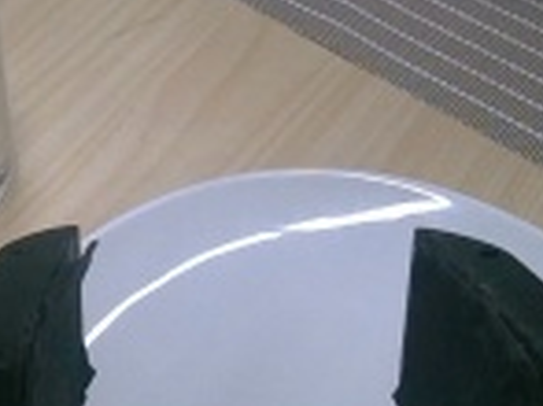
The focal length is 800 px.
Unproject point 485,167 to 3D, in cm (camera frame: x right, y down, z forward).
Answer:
(7.2, -1.1, 28.5)

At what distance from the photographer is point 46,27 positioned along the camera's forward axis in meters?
0.302

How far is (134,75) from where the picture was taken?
29.3 centimetres

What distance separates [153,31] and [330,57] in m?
0.068

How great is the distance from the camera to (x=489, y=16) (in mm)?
332

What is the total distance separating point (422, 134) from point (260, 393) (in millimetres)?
117

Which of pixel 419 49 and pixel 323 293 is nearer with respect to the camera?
pixel 323 293

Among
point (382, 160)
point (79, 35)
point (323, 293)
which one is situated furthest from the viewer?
point (79, 35)

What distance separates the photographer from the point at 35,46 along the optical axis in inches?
11.66

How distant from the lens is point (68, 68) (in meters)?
0.291

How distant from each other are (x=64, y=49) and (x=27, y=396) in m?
0.242

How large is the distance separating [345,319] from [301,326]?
0.013 metres

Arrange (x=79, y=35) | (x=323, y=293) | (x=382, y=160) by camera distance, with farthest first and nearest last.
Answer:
(x=79, y=35), (x=382, y=160), (x=323, y=293)

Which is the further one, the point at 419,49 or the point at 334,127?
the point at 419,49

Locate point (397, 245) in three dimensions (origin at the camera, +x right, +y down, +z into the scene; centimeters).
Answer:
(3.7, 1.3, 24.6)

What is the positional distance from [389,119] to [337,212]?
0.203ft

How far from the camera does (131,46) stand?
0.989 ft

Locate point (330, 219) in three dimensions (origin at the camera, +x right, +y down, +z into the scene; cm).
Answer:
(1.7, 0.5, 24.4)

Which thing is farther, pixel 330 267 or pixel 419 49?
pixel 419 49

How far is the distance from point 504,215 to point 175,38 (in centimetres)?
13.8

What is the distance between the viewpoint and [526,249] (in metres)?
0.240

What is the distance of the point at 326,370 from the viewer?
8.97 inches

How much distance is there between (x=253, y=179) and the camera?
0.788 feet
